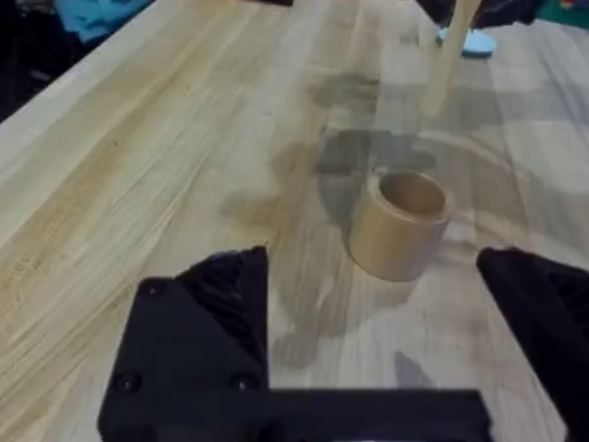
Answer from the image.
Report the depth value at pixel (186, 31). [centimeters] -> Somewhere near 57.4 cm.
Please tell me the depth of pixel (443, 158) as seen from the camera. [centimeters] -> It's 44.7 cm away.
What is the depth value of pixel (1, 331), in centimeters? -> Approximately 25.2 cm.
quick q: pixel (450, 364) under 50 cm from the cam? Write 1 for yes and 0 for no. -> 1
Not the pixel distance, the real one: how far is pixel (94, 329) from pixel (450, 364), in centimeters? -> I'd say 21.3 cm.
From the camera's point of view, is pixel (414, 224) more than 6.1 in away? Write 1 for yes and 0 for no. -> 1
